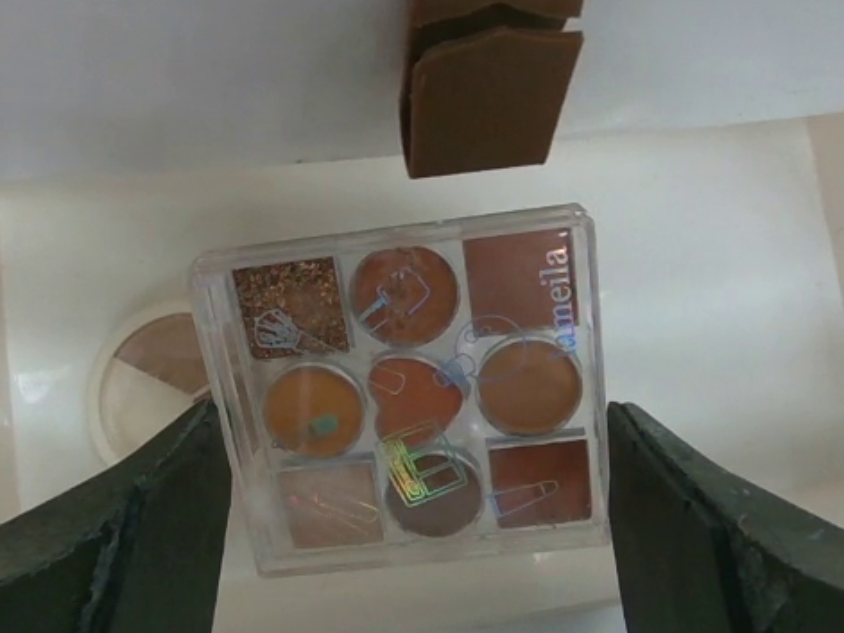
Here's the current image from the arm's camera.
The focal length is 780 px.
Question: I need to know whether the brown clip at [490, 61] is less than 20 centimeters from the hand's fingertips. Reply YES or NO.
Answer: YES

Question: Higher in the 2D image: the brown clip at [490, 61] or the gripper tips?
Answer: the brown clip at [490, 61]

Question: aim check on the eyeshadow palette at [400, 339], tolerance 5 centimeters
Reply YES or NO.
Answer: YES

